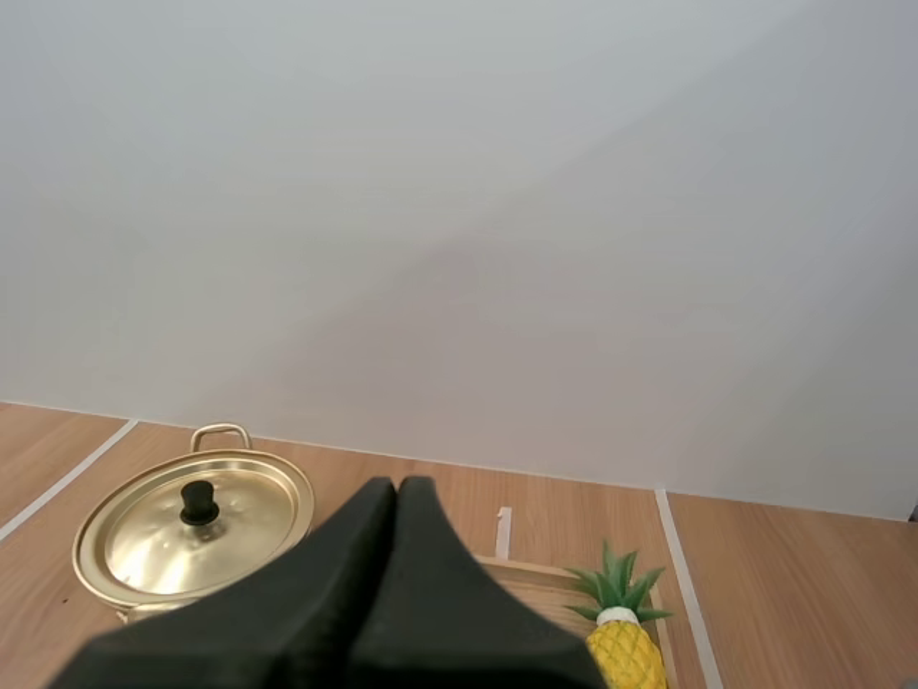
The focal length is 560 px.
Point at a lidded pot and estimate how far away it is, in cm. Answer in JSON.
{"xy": [194, 524], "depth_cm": 42.0}
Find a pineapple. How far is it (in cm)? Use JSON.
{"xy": [624, 638], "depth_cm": 36.7}
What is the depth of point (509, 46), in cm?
43.9
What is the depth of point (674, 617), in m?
0.461
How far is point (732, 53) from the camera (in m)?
0.422
